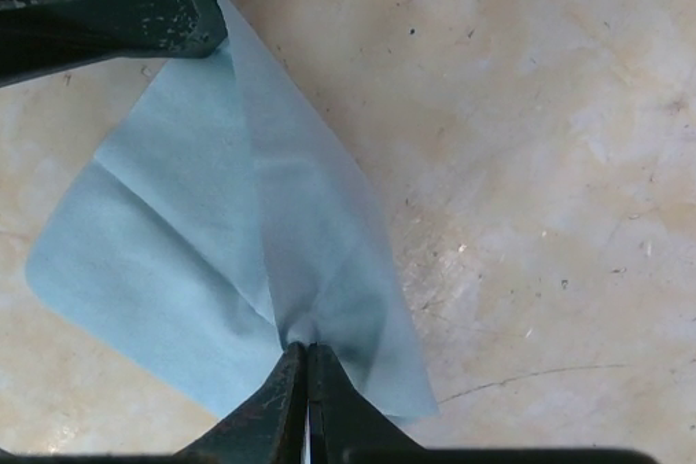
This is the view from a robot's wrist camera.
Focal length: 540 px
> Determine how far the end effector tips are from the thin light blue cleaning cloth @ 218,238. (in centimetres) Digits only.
4.8
